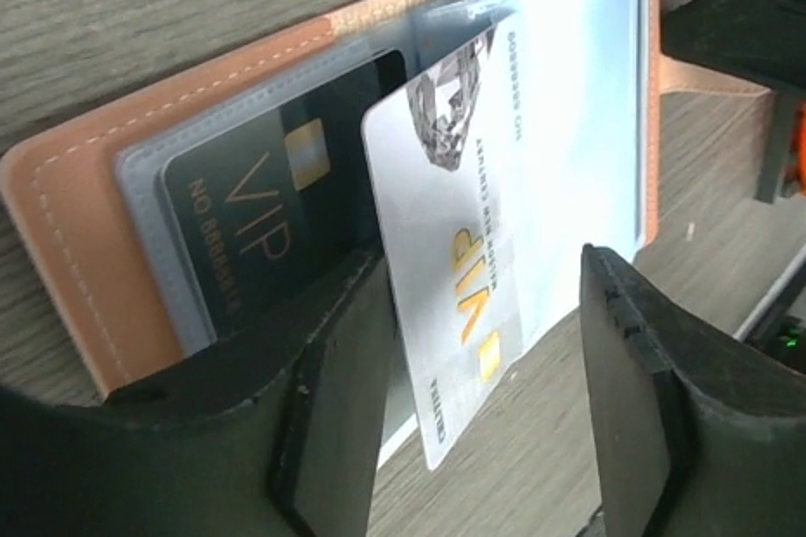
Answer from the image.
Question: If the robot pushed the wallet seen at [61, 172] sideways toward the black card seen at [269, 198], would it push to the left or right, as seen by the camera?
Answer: right

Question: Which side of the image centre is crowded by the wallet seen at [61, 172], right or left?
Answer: left

